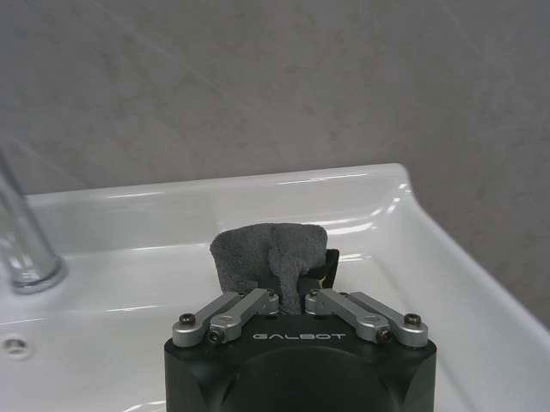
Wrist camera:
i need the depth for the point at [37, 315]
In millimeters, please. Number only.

313

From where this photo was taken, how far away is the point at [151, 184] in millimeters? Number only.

372

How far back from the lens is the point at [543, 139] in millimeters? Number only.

408

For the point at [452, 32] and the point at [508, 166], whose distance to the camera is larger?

point at [508, 166]

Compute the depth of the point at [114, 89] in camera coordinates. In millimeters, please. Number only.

322

